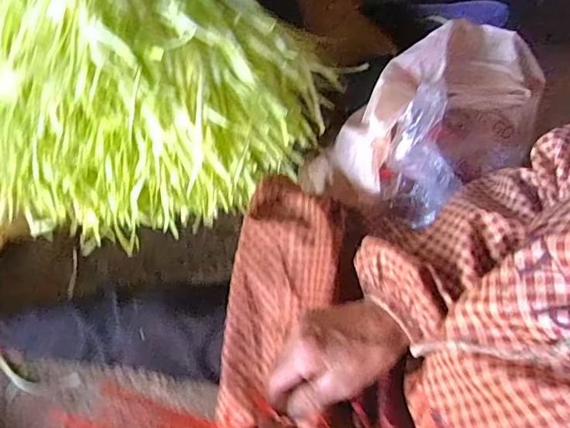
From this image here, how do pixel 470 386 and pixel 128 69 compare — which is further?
pixel 128 69

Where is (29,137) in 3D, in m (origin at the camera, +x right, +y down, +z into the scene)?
(-0.282, -0.085, 0.537)

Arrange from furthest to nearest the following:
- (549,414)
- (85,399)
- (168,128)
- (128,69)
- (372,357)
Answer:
(85,399) → (168,128) → (128,69) → (372,357) → (549,414)

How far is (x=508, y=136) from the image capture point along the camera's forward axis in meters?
0.636

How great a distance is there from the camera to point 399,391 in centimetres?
38.4

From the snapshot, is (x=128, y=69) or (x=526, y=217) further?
(x=128, y=69)

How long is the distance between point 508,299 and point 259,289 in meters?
0.284

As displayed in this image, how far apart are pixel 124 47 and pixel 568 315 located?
44.7 cm

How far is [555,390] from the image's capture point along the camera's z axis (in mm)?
247

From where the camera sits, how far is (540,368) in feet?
0.870

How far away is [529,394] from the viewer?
0.840 ft

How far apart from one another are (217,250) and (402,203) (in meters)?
0.413

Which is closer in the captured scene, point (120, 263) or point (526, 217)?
point (526, 217)

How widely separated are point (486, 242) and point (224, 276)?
1.760ft

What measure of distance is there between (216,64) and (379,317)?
0.335m

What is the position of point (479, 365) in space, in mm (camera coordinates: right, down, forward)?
(113, 88, 281)

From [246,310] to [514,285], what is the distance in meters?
0.299

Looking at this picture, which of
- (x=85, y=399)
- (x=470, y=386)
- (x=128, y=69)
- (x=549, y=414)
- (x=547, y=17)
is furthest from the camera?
(x=547, y=17)

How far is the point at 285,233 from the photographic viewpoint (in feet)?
1.667

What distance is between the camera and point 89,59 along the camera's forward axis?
1.608 feet

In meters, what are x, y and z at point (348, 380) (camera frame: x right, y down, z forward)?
(0.048, 0.126, 0.367)

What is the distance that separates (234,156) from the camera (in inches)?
22.83

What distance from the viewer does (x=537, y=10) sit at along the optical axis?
0.970m
